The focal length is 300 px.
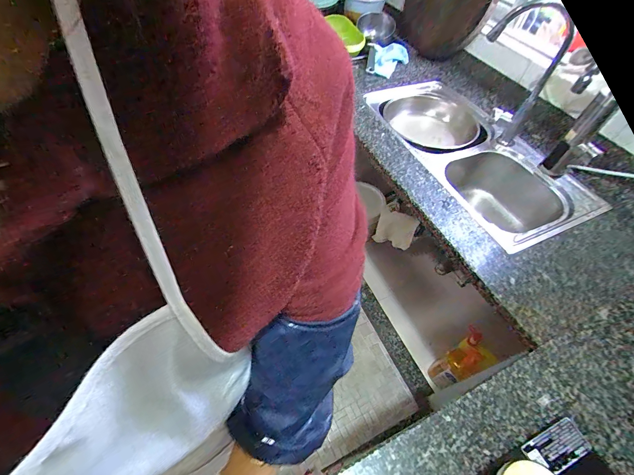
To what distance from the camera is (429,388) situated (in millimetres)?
1064

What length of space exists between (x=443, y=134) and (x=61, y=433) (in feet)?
3.734

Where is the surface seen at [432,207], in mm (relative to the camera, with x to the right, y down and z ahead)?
(277, -72, 721)

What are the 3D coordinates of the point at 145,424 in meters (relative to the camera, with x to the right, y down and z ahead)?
(-0.095, 0.104, 0.167)

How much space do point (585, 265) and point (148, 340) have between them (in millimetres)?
743

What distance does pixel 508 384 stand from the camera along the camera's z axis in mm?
487

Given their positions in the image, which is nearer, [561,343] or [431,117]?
[561,343]

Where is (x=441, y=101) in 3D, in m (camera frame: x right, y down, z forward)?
(0.415, -0.454, 1.000)

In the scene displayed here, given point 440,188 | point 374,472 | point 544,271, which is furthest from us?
point 440,188

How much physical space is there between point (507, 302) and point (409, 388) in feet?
2.239

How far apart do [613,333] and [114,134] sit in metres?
0.746

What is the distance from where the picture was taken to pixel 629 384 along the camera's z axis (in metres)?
0.477

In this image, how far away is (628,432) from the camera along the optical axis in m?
0.444

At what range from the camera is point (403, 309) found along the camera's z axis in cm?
119.1

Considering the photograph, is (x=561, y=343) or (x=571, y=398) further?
(x=561, y=343)

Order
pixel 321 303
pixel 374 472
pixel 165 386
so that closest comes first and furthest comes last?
1. pixel 165 386
2. pixel 321 303
3. pixel 374 472

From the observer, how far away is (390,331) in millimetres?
1195

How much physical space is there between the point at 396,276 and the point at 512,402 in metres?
0.764

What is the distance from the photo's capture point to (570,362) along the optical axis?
1.652ft

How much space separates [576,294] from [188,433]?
682 mm

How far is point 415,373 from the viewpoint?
3.607 ft

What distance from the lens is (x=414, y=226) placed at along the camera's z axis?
41.42 inches

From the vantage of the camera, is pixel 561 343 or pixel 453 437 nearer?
pixel 453 437
